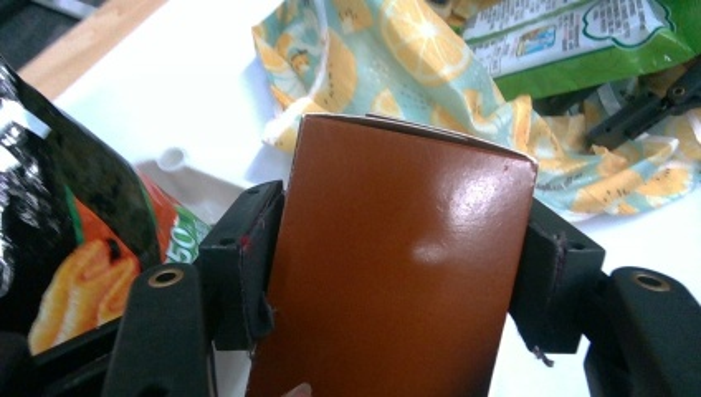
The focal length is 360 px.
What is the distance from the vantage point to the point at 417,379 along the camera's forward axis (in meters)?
0.08

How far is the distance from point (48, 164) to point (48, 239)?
23 millimetres

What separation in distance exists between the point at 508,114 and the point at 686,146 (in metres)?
0.14

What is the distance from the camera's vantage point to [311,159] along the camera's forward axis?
0.08m

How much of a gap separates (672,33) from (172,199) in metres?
0.24

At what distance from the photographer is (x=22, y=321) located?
0.322 ft

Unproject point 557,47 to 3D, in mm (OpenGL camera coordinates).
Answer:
(110, 81, -190)

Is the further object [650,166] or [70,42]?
[70,42]

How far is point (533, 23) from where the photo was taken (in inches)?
8.51

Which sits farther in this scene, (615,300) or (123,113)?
(123,113)

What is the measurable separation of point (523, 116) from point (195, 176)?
174 millimetres

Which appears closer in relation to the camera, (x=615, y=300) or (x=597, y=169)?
(x=615, y=300)

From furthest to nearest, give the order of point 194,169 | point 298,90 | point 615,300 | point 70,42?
1. point 70,42
2. point 298,90
3. point 194,169
4. point 615,300

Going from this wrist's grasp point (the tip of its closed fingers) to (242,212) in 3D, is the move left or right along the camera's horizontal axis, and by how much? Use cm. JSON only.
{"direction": "left", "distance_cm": 3.6}

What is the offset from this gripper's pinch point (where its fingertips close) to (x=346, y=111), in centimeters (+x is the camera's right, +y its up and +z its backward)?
(-1.2, 4.7, -7.4)

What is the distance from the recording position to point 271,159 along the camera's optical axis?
24.0 centimetres

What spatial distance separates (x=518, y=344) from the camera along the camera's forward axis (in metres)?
0.18

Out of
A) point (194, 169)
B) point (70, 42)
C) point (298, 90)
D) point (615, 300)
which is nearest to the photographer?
point (615, 300)

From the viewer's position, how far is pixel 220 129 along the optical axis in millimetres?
254

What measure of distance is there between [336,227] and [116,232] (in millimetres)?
88

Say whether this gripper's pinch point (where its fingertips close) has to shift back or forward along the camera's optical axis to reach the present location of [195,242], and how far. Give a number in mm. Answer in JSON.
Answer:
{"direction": "forward", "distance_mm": 43}

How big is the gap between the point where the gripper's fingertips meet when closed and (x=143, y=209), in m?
0.09

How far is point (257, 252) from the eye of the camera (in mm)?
79

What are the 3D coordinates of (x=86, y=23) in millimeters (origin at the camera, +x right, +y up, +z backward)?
(-258, 172, -349)

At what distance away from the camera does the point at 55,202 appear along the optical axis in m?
0.11

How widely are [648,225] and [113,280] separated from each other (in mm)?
275

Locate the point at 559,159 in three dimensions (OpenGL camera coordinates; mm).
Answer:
(115, 22, -197)
